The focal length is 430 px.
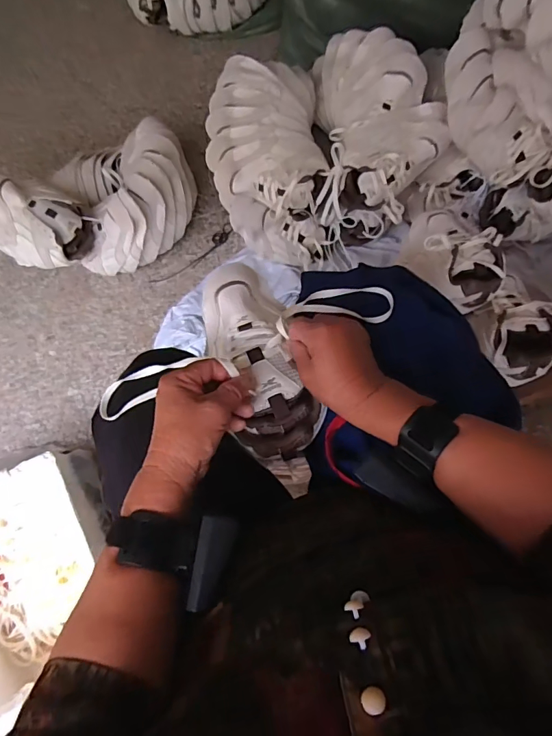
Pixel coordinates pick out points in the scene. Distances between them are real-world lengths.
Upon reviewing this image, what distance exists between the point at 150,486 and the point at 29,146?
117.8cm

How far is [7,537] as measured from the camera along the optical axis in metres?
0.796

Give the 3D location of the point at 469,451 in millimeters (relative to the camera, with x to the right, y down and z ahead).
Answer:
(145, 62, 326)

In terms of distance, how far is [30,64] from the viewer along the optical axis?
1.222 metres

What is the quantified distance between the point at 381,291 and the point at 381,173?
41.2 centimetres

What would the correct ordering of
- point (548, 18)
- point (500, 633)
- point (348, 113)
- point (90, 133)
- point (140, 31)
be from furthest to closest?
point (140, 31), point (90, 133), point (348, 113), point (548, 18), point (500, 633)

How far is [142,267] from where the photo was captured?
0.995 meters

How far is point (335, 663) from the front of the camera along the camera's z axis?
0.212 meters

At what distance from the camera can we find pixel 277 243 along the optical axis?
0.907m

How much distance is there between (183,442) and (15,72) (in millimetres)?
1393

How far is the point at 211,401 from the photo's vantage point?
1.185 feet

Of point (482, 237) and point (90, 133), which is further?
point (90, 133)

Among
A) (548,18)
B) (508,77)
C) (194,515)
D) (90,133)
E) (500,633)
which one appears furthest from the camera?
(90,133)

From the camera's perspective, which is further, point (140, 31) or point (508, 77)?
point (140, 31)

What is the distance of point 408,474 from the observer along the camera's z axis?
35.5 centimetres

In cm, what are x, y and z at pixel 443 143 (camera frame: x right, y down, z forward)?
(31.1, -41.6, 80.6)

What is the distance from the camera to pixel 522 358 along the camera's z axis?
637 millimetres

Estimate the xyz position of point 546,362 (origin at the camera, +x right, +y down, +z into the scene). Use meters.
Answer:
(0.392, -0.008, 0.629)

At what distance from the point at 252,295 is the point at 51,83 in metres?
1.152

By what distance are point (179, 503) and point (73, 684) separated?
122mm

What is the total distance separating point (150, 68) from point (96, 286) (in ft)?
2.238

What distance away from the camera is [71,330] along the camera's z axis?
3.167ft

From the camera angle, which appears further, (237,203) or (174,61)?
(174,61)
